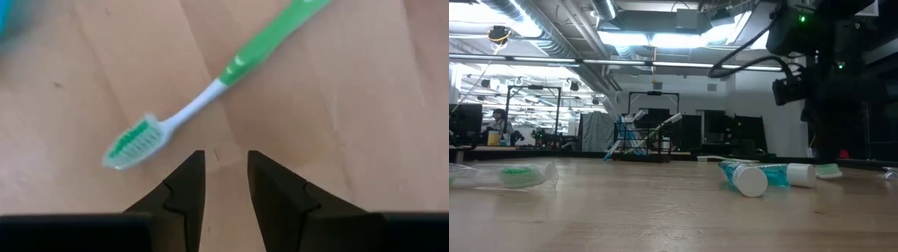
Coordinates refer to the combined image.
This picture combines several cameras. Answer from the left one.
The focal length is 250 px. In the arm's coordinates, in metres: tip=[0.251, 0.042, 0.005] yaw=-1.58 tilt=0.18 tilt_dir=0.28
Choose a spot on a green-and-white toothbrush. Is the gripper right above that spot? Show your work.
Green-and-white toothbrush: pixel (214, 87)
Going straight down, the gripper lands at: (228, 149)
Offset right in the picture: about -0.006 m
Offset up in the picture: about 0.032 m
Picture right, in the arm's axes = (cos(yaw), sin(yaw)) = (cos(-1.58), sin(-1.58)) = (-0.009, -1.000)
Picture up, in the arm's axes = (-sin(yaw), cos(yaw)) = (1.000, -0.009)
Move = offset right * picture right + offset up * picture up = -0.006 * (-0.009, -1.000) + 0.032 * (1.000, -0.009) = (0.032, 0.006) m
Goal = tip + move = (0.251, 0.042) + (0.032, 0.006) = (0.283, 0.048) m
Length of the move = sqrt(0.032^2 + 0.006^2) = 0.033 m
Lined up (within 0.02 m)? 0.033 >= 0.02, so no
